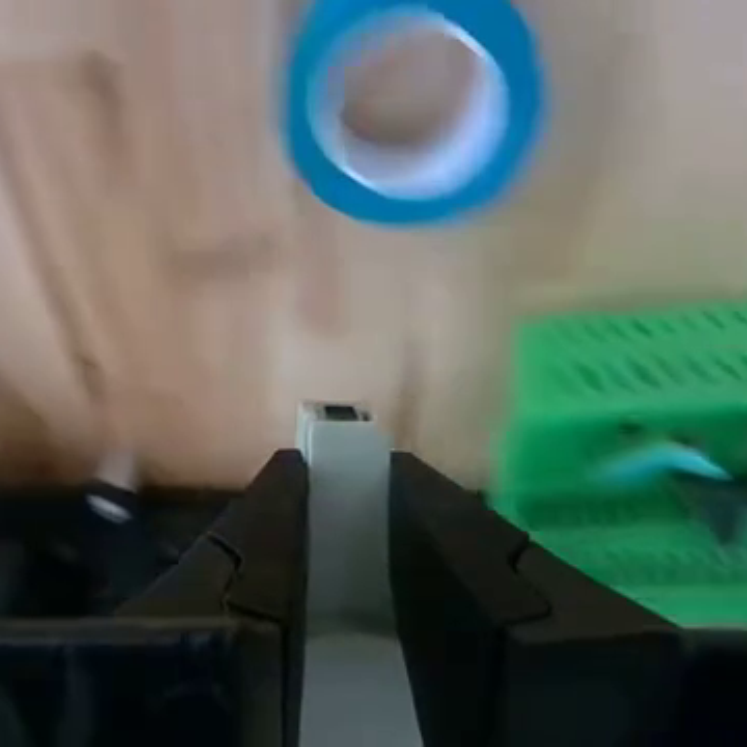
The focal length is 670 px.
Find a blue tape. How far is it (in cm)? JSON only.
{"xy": [330, 177], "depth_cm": 16.9}
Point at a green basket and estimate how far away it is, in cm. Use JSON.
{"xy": [681, 374], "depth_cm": 18.4}
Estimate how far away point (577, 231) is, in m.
0.20
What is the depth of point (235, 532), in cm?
7.7
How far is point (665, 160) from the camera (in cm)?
18.5
